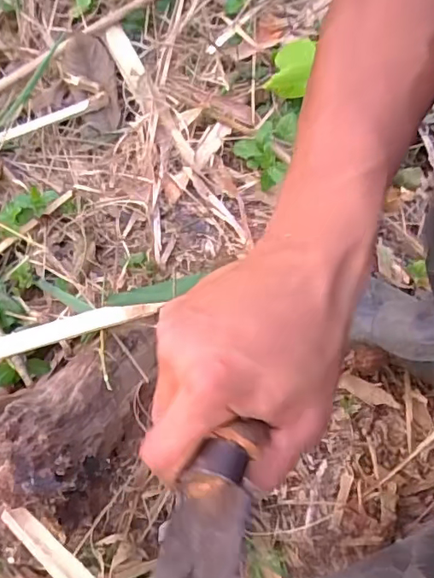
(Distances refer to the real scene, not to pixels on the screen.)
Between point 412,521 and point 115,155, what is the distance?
0.60m

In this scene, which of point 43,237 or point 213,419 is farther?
point 43,237

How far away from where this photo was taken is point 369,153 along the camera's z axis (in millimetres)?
273

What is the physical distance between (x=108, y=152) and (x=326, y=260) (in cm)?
56.3

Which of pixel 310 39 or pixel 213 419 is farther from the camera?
pixel 310 39

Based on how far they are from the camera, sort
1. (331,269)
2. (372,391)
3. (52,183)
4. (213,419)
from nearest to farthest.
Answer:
(213,419)
(331,269)
(372,391)
(52,183)

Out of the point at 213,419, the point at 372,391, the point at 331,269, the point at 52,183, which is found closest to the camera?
the point at 213,419

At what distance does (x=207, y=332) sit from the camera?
0.757 ft

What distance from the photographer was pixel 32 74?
2.467ft

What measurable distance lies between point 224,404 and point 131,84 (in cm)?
66.8

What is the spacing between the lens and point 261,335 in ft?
0.76

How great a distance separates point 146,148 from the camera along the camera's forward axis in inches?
28.81

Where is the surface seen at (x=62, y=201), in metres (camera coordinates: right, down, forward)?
(-0.210, -0.117, 0.692)

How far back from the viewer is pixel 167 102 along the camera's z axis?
2.447 feet

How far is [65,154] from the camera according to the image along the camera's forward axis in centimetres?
73.7

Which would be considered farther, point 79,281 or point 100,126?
point 100,126

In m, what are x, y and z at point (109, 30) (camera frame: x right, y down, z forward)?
(-0.160, -0.375, 0.773)

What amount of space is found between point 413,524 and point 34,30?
2.738ft

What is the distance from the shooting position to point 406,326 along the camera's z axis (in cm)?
61.0

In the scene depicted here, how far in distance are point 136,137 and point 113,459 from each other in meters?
0.45

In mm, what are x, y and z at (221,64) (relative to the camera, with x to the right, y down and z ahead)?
(2, -319, 773)

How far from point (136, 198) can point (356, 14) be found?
1.484 feet

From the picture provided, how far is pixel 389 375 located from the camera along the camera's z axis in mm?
670
